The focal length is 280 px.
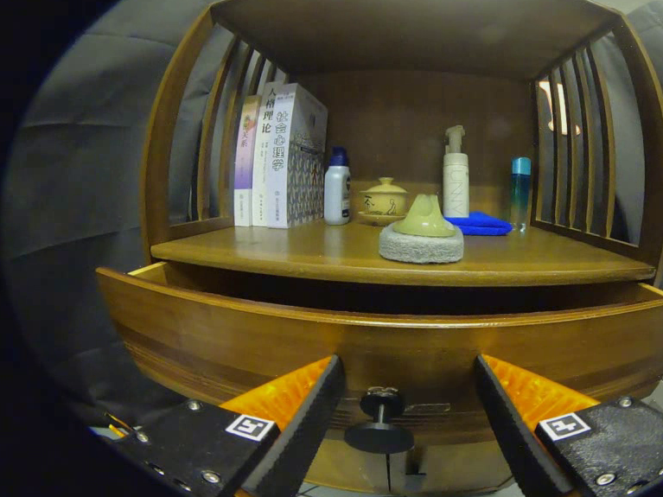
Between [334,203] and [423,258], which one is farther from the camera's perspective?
[334,203]

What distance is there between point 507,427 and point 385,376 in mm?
83

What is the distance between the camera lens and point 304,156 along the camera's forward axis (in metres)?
0.438

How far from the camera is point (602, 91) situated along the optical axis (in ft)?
0.567

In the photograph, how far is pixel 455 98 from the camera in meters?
0.444

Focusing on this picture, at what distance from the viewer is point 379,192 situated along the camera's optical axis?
40.8 centimetres

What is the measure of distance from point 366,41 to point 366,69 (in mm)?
126

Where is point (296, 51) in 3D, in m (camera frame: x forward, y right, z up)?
(0.395, -0.096, 0.404)

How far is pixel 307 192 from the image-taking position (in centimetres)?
47.2

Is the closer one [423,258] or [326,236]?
[423,258]

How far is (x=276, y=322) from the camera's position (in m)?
0.156

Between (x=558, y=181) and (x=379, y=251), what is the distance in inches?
14.16

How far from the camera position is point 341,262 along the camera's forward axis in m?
0.228

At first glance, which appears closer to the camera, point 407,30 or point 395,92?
point 407,30

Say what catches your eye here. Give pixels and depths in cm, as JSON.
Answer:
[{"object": "blue cloth", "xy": [482, 221], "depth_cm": 34.0}, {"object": "white bottle", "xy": [337, 186], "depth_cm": 42.6}, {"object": "pump bottle", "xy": [456, 174], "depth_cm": 40.2}, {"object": "wooden drawer", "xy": [236, 333], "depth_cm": 16.6}, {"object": "lidded cup", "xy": [383, 200], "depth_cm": 41.1}, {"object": "teal bottle", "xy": [520, 192], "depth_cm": 37.6}]

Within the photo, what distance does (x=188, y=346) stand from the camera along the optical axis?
0.184 m

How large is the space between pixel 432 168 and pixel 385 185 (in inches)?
5.24

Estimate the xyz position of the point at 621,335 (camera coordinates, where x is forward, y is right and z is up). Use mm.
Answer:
(102, 183, -72)
